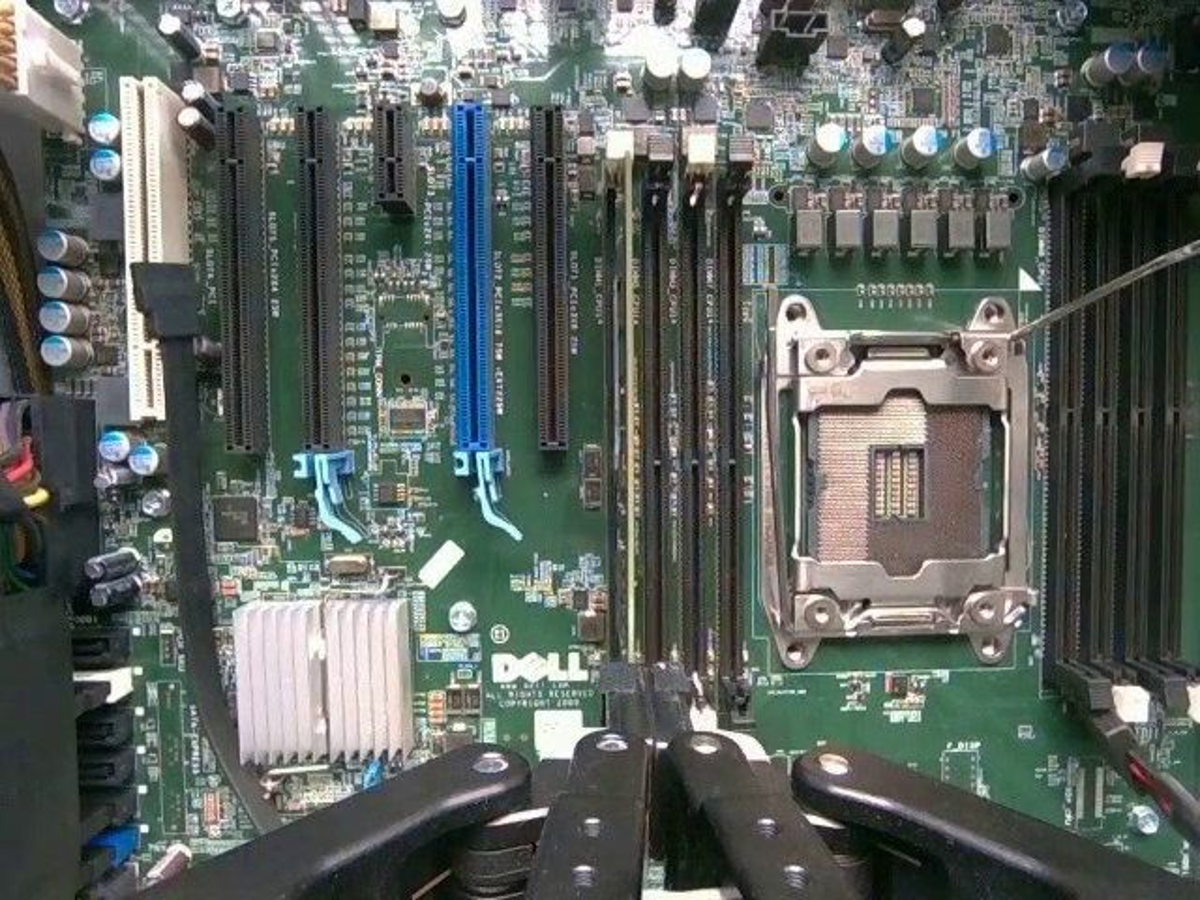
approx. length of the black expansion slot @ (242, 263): 9.1 cm
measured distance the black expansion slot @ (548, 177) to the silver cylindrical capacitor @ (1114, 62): 15.8 cm
